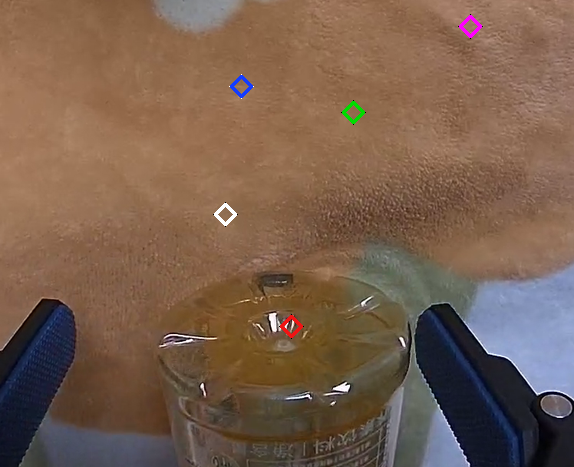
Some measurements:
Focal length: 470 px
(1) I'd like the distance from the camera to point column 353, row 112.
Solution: 11 cm.
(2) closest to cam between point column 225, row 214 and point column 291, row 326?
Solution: Point column 291, row 326.
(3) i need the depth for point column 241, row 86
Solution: 10 cm.
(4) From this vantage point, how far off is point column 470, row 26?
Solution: 10 cm.
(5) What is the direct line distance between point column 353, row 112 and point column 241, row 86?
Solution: 3 cm.
